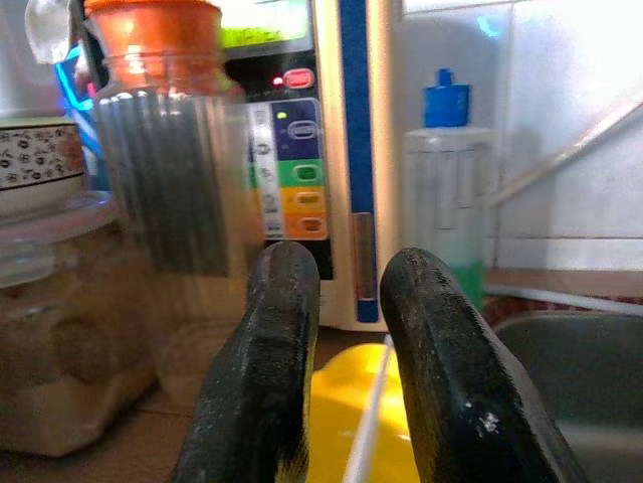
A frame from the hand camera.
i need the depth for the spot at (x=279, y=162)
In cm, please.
29.1
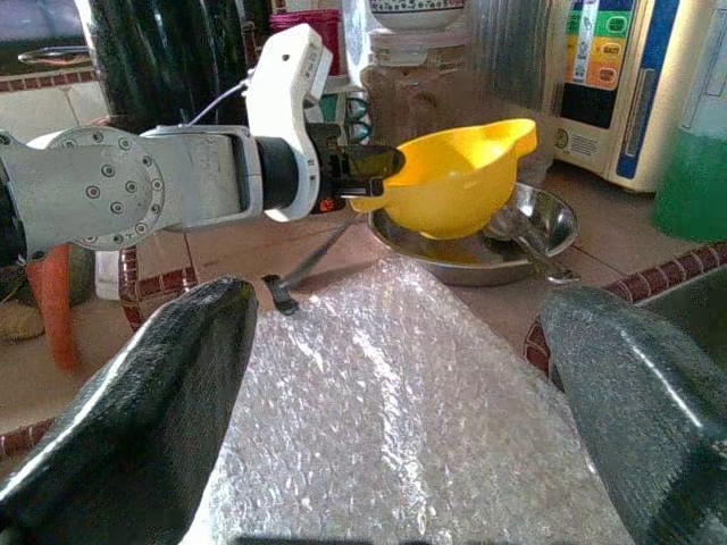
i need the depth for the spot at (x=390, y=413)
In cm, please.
22.1
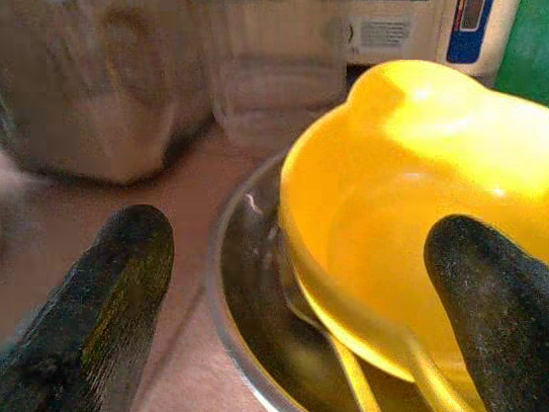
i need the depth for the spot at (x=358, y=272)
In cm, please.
15.4
